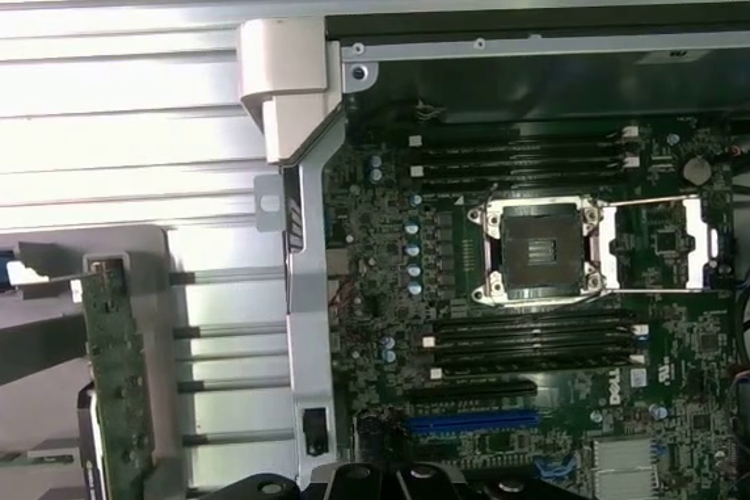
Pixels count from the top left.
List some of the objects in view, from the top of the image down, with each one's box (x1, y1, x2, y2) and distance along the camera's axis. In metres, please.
- black RAM slot: [420, 168, 622, 186]; 0.355 m
- black RAM slot: [443, 353, 632, 381]; 0.355 m
- black RAM slot: [405, 379, 538, 403]; 0.362 m
- blue expansion slot: [406, 409, 540, 434]; 0.362 m

